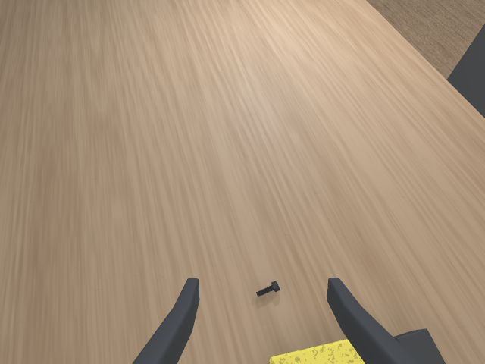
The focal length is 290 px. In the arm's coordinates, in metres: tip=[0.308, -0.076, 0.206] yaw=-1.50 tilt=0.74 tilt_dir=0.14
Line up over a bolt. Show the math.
Bolt: pixel (269, 289)
Going straight down, the gripper lands at: (262, 324)
Error right in the picture ≈ 0.008 m
Error up in the picture ≈ 0.032 m
Picture right, in the arm's axes = (cos(yaw), sin(yaw)) = (cos(-1.50), sin(-1.50)) = (0.071, -0.997)
Picture up, in the arm's axes = (-sin(yaw), cos(yaw)) = (0.997, 0.071)
Move = error right · picture right + error up · picture up = 0.008 · (0.071, -0.997) + 0.032 · (0.997, 0.071) = (0.032, -0.006) m
Target = tip + move = (0.308, -0.076) + (0.032, -0.006) = (0.340, -0.082) m
Distance to move = √(0.032² + (-0.006)²) = 0.033 m
Lined up before moving (within 0.02 m)? 0.033 ≥ 0.02, so no
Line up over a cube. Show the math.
Cube: pixel (420, 346)
Going straight down, the gripper lands at: (262, 324)
Error right in the picture ≈ 0.138 m
Error up in the picture ≈ -0.023 m
Picture right, in the arm's axes = (cos(yaw), sin(yaw)) = (cos(-1.50), sin(-1.50)) = (0.071, -0.997)
Picture up, in the arm's axes = (-sin(yaw), cos(yaw)) = (0.997, 0.071)
Move = error right · picture right + error up · picture up = 0.138 · (0.071, -0.997) + (-0.023) · (0.997, 0.071) = (-0.013, -0.139) m
Target = tip + move = (0.308, -0.076) + (-0.013, -0.139) = (0.295, -0.215) m
Distance to move = √((-0.013)² + (-0.139)²) = 0.140 m
Lined up before moving (within 0.02 m)? 0.140 ≥ 0.02, so no
